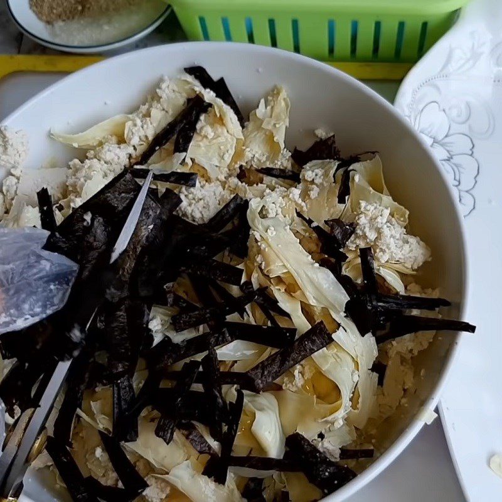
> Please tell me the depth of the dried seaweed strip near (133, 250) as seen from the camera. Round it.
The dried seaweed strip near (133, 250) sits about 0.48 metres away.
> What's the depth of the white tofu crumb near (386, 238) in this frame? Round it.
0.48 metres or so.
> I'd like the distance from the camera to the black seaweed shred near (73, 396). Round it.
It's 0.47 metres away.
> Quick sanity check: the spot at pixel (258, 202) more than 0.3 metres out from the camera? True or false?
true
> depth of the spot at pixel (351, 125)
Round it.
Roughly 0.53 metres from the viewpoint.
> Now find how far the white tofu crumb near (386, 238) is from the spot at pixel (429, 94). Round it.
Roughly 0.13 metres.
